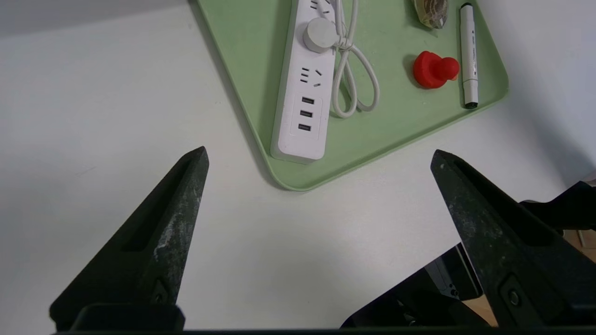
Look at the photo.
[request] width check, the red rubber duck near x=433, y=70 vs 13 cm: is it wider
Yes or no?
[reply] No.
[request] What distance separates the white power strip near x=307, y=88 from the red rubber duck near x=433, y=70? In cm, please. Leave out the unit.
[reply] 17.5
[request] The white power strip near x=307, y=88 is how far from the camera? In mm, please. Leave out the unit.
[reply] 298
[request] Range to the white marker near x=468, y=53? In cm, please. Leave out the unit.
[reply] 40.4
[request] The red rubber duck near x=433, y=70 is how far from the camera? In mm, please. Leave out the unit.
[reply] 365
